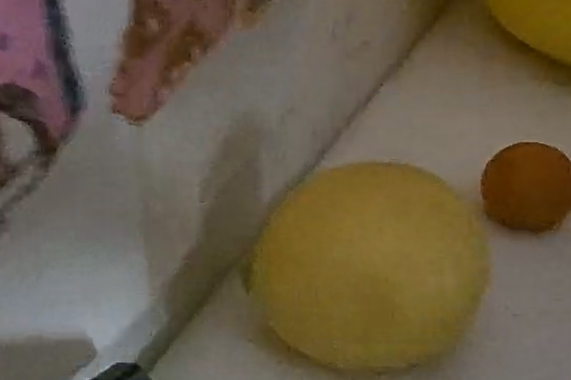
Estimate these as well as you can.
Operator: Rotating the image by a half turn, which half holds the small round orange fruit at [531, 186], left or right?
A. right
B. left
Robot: B
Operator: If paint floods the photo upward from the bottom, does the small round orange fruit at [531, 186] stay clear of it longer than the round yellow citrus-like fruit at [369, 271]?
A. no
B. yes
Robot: B
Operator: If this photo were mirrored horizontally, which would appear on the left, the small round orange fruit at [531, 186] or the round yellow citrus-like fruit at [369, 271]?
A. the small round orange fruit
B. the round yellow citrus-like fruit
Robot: A
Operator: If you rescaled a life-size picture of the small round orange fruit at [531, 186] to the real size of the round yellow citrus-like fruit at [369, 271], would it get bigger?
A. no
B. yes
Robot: B
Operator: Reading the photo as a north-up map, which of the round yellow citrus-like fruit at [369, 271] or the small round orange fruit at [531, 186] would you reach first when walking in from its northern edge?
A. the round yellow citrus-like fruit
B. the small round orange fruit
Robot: B
